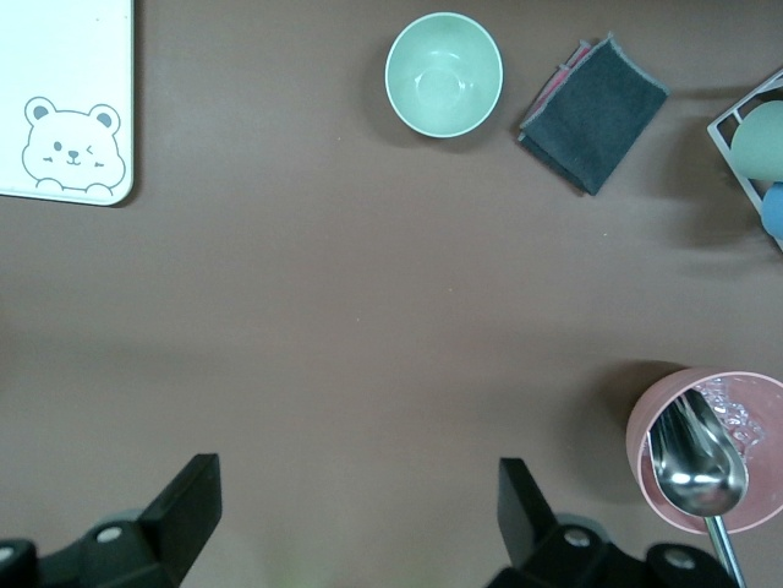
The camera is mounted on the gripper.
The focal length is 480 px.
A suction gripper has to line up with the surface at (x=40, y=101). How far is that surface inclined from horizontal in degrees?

1

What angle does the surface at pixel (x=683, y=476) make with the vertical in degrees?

61

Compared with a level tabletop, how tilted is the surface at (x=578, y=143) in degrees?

5

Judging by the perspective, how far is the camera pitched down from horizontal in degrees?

80

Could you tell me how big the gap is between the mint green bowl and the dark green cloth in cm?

4.2

